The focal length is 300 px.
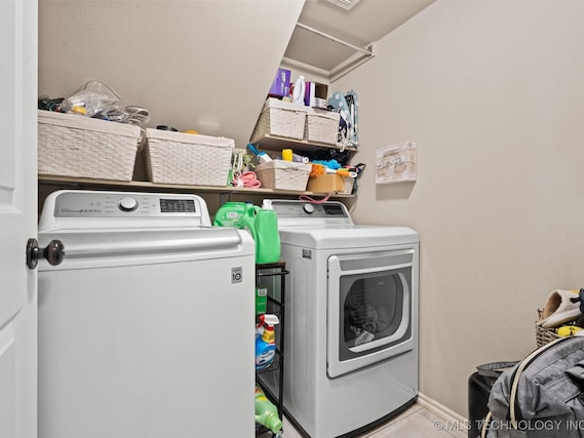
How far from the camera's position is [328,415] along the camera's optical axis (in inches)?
56.5

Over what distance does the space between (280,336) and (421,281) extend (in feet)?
3.02

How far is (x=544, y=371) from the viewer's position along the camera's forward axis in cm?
79

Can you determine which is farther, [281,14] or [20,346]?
[281,14]

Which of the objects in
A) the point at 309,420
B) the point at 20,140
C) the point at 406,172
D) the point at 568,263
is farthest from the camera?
the point at 406,172

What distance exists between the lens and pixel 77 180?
140cm

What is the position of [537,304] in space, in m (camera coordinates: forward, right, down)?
(1.32, 1.09, 0.38)

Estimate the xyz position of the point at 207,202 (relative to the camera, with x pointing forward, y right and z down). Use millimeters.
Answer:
(2121, -600, -118)

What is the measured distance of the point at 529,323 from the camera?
52.7 inches

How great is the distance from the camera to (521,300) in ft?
4.48

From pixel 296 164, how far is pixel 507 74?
1168 mm

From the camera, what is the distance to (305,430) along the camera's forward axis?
4.87 feet

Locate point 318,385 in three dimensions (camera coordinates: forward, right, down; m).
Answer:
(1.42, 0.13, 0.79)

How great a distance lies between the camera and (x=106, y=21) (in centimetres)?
141

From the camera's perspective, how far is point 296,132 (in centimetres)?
195

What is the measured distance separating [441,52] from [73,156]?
1.99 meters

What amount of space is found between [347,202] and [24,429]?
2116mm

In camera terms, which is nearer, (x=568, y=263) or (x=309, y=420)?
(x=568, y=263)

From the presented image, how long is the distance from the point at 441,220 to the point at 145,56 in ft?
6.05

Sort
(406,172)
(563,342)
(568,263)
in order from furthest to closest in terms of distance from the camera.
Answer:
(406,172), (568,263), (563,342)

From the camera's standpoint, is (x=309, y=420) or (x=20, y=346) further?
(x=309, y=420)

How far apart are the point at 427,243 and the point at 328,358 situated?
884mm

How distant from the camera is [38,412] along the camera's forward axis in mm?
848
